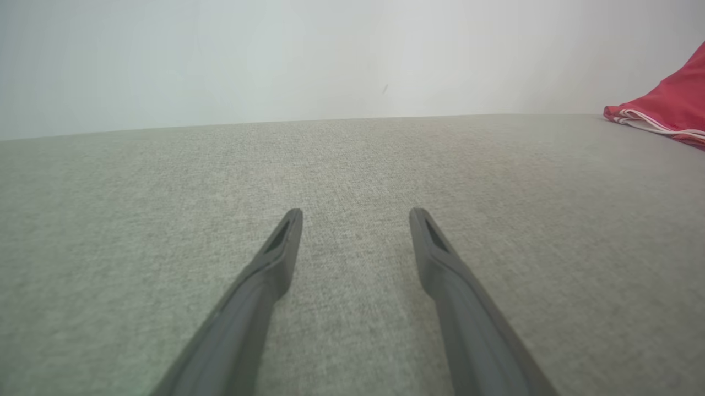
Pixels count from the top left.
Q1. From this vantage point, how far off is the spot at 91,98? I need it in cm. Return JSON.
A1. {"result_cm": 33.1}

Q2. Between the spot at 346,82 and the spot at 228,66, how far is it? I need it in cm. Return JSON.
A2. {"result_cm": 17.4}

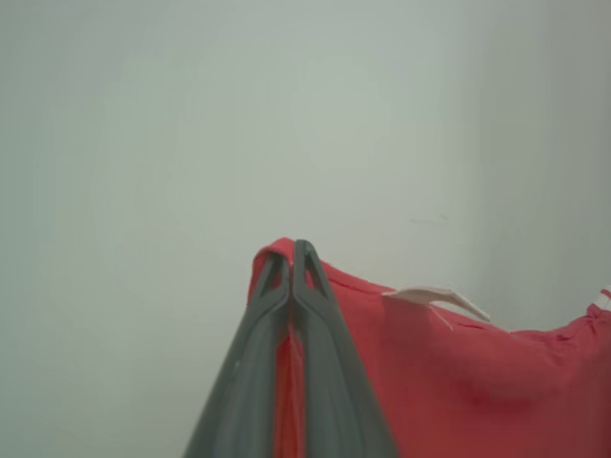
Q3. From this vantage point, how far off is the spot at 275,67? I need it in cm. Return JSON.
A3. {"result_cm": 46.9}

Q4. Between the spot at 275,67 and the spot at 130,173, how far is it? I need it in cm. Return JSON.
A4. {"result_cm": 26.3}

